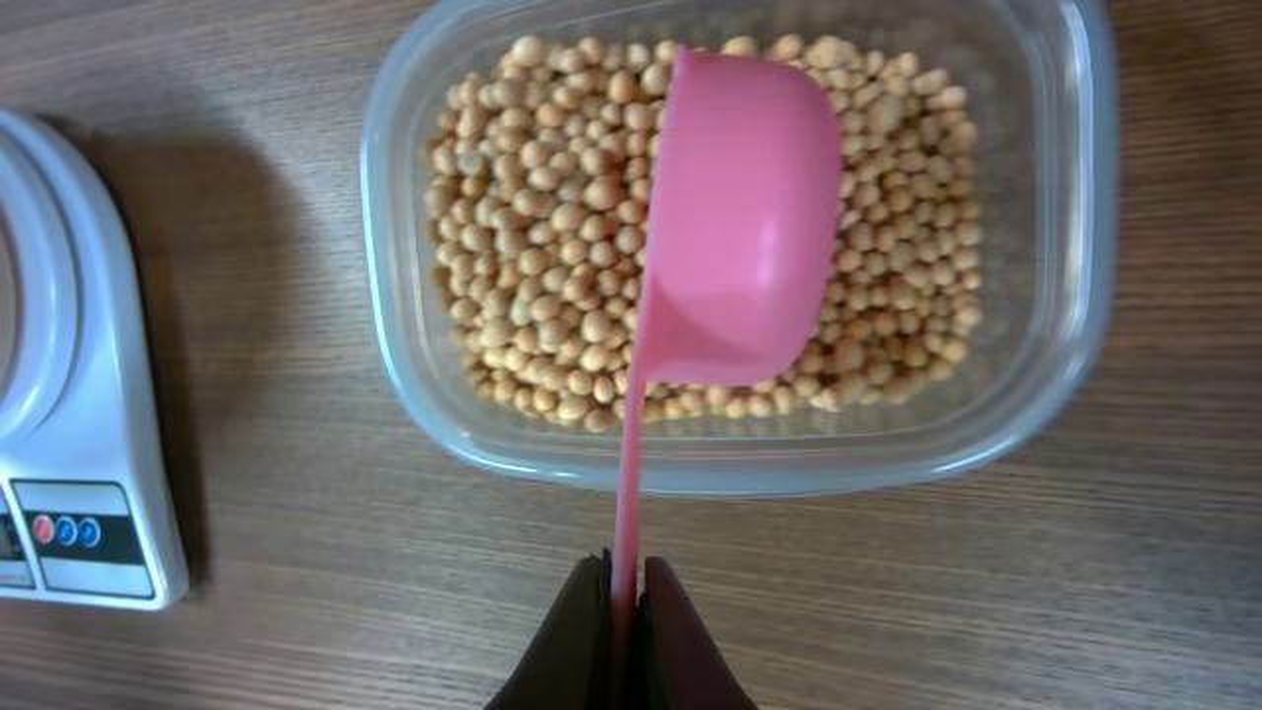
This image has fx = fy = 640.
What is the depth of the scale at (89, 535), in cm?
27.9
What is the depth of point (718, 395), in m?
0.156
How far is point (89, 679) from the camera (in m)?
0.310
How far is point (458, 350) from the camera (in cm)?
16.6
